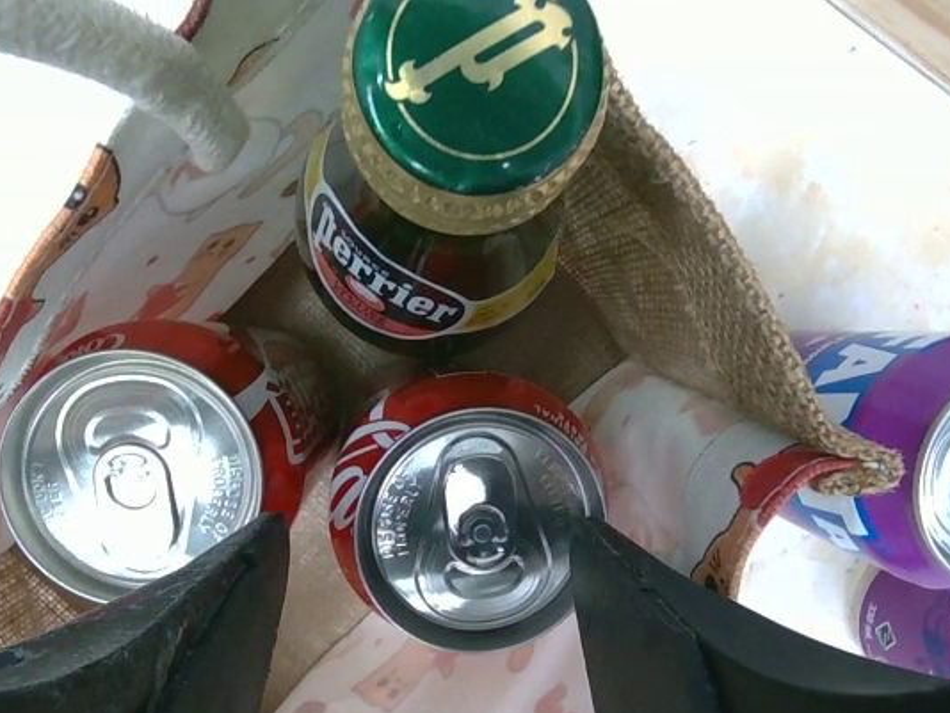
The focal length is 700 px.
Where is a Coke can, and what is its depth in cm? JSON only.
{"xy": [466, 470], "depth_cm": 14.5}
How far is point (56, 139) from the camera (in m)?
0.239
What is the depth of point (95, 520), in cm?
14.2
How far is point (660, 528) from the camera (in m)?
0.143
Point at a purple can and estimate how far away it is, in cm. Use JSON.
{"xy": [929, 397], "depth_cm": 15.7}
